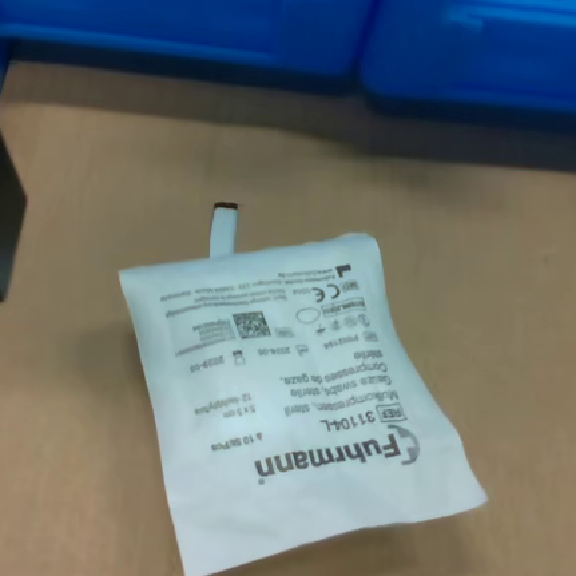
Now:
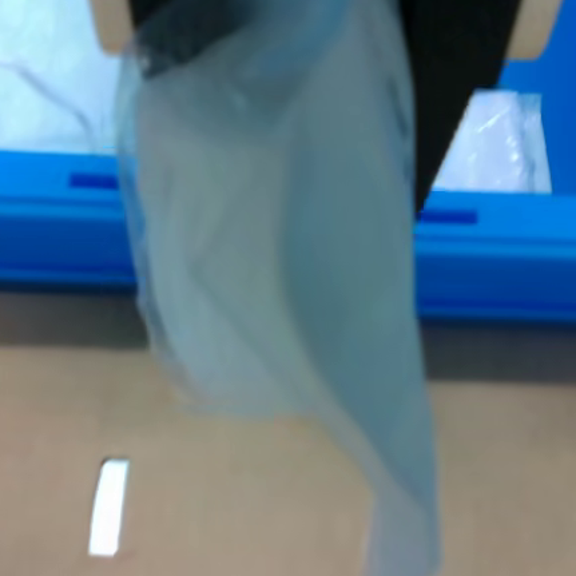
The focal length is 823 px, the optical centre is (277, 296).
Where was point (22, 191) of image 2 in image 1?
out of view
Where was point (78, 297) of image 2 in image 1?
[183, 78]
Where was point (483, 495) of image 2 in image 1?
[552, 253]
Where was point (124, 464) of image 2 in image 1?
[235, 211]
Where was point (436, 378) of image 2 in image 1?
[509, 163]
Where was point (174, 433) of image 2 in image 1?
[276, 190]
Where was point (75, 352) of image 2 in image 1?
[183, 121]
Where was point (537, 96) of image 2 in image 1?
out of view
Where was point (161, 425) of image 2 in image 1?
[264, 183]
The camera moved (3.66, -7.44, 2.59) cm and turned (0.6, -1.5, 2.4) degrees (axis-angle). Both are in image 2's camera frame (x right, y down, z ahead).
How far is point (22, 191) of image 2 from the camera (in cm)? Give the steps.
Same point in image 1: out of view, so can't triangulate
Depth ≈ 22.2 cm
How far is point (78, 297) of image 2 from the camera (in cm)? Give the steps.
Same point in image 1: (183, 78)
Lens distortion: small
Without the rotation = (183, 78) rotated by (-0.6, 1.5, -2.4) degrees = (196, 91)
Shift in y = 91 - 297 = -206 px
Pixels from centre = 91 - 296 = -205 px
Depth = (focal length × move down - pixels from centre × move ahead) / shift = (823 × (-7.44) - (-205) × 2.59) / (-206) = (-6123.12 - (-530.95)) / (-206) = -5592.17 / (-206) = 27.1 cm
